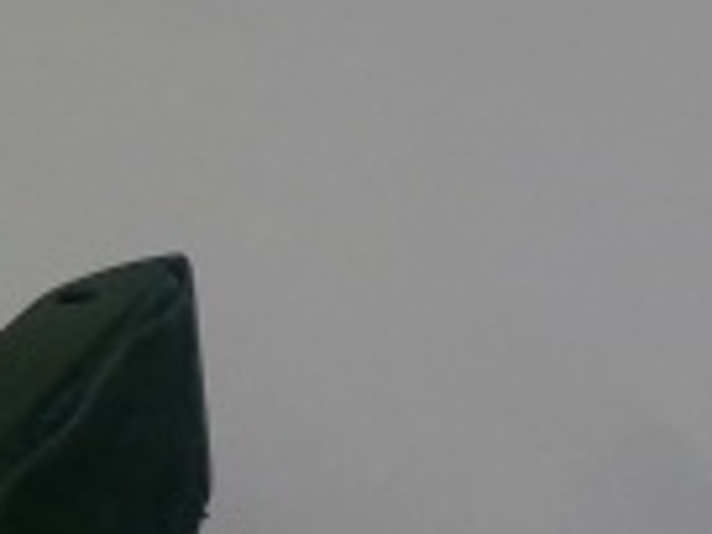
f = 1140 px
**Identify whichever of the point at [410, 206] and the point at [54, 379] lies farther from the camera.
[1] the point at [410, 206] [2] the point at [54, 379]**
[1]

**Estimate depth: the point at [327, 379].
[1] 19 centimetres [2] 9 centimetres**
[1]

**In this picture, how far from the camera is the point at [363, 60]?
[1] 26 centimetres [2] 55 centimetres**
[1]

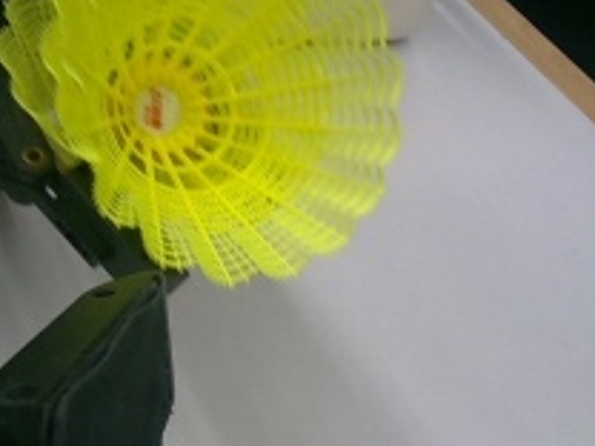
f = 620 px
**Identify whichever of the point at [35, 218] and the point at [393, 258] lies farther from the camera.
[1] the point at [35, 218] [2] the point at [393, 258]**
[2]

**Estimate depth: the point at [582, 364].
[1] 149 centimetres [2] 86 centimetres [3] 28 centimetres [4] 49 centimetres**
[3]

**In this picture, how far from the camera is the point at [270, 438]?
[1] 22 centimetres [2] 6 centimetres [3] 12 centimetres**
[1]

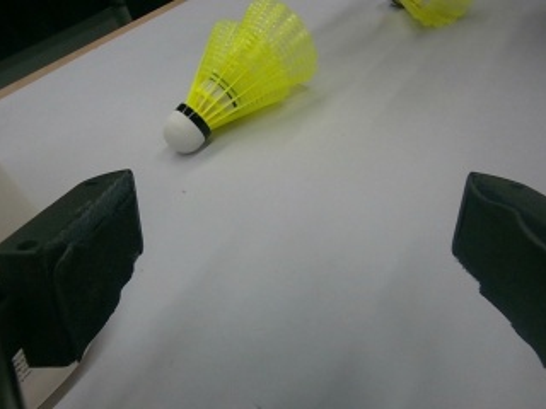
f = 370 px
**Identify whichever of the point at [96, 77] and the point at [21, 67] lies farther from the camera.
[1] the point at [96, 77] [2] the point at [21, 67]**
[2]

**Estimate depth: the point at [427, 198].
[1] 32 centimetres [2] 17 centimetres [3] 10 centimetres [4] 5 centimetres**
[2]

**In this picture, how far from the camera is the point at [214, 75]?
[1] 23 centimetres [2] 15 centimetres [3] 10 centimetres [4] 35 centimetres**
[1]

